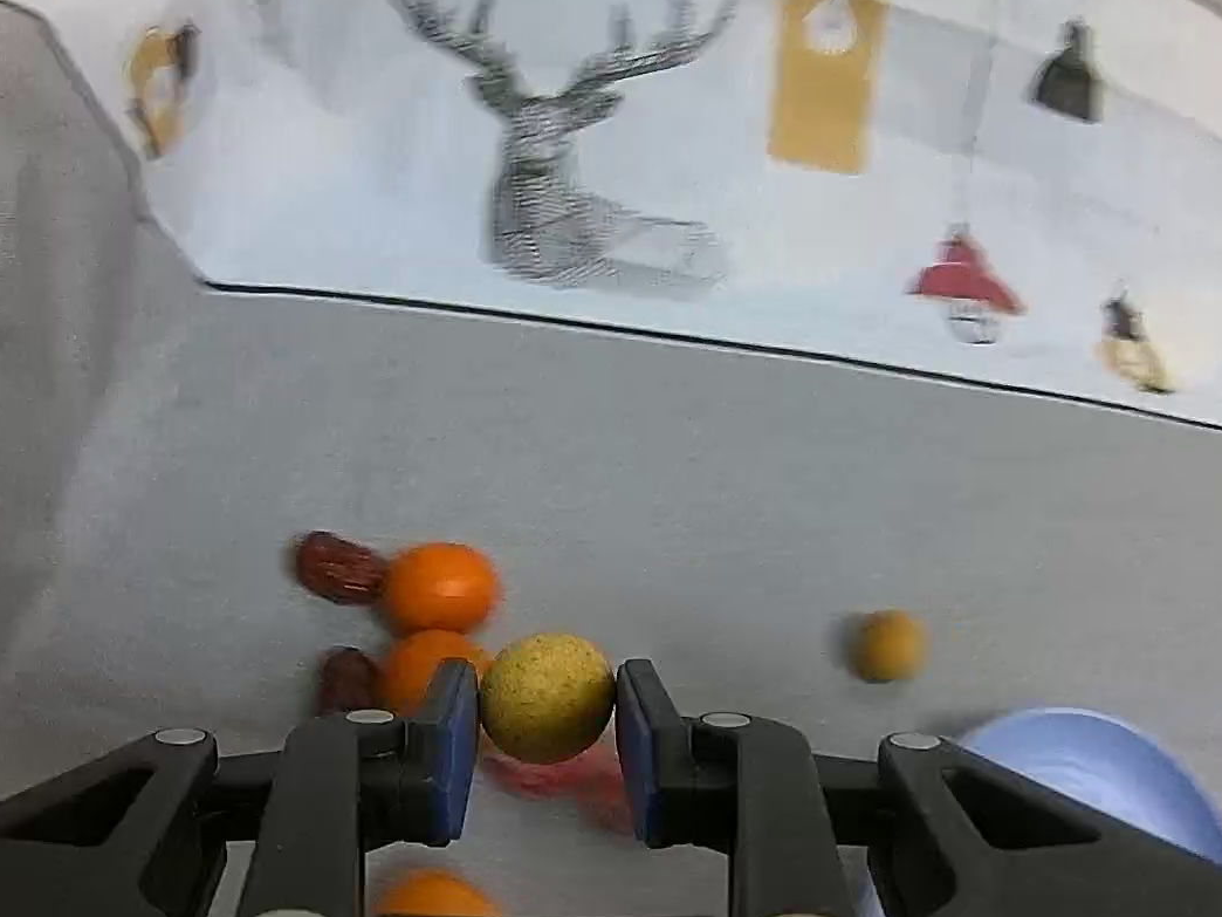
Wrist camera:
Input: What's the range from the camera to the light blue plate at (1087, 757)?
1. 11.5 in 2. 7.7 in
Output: 1
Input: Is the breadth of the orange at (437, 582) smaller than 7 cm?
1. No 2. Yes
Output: 2
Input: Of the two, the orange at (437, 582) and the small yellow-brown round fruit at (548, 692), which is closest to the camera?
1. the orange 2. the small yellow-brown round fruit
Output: 2
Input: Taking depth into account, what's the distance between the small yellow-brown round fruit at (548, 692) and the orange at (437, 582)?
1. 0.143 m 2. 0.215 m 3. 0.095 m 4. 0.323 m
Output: 1
